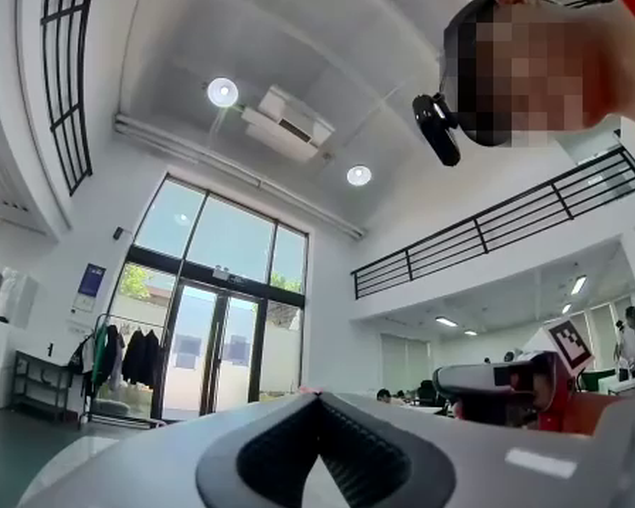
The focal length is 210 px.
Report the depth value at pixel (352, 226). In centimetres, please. 563.8 cm
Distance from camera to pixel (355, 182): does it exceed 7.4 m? no
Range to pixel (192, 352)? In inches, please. 113.1 in
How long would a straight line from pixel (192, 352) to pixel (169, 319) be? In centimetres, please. 63.2 cm
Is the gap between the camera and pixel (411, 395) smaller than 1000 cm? yes
